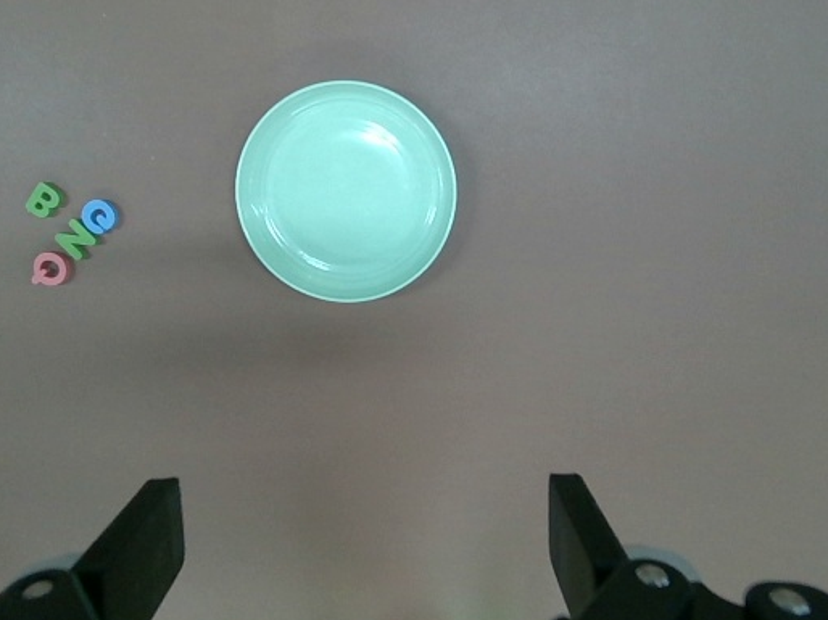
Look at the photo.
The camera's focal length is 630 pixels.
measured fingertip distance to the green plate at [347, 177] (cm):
44
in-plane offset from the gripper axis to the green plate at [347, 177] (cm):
4 left, 9 up
